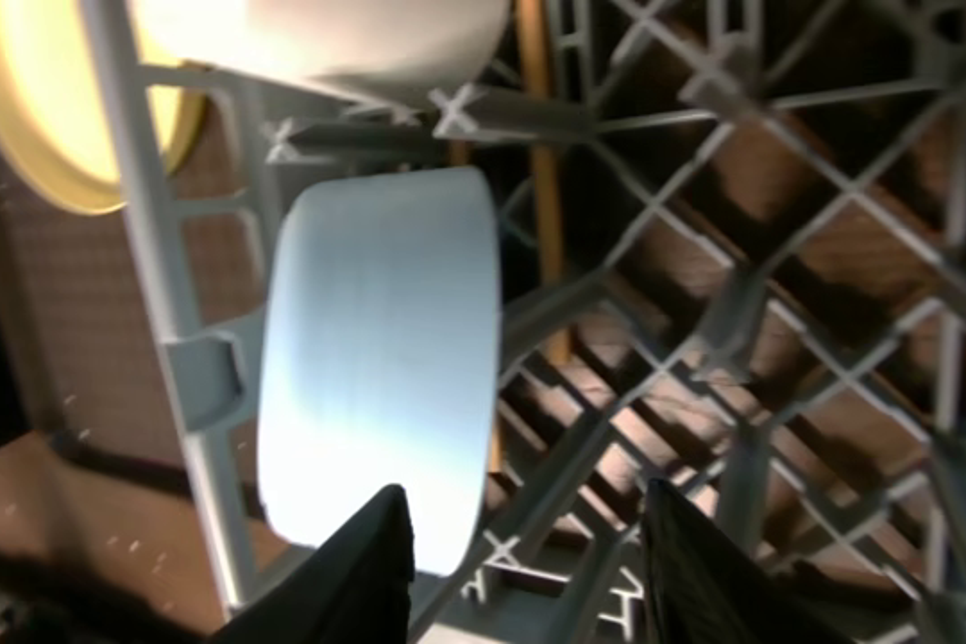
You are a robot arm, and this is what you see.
### By how much should the gripper move forward to bring its tips level with the yellow plate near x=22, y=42?
(A) 49.8 centimetres
(B) 28.4 centimetres
(C) 16.2 centimetres
(B)

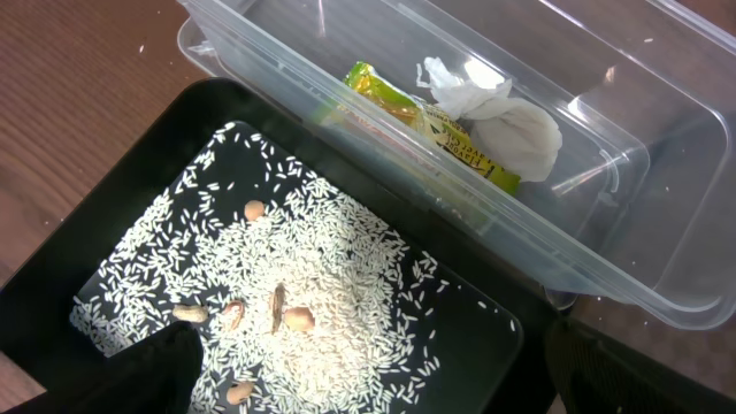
### By how much should the gripper move forward to bring its tips level with the black tray near x=41, y=343?
(A) 12.9 centimetres
(B) 5.3 centimetres
(C) 8.3 centimetres
(D) 20.0 centimetres
(C)

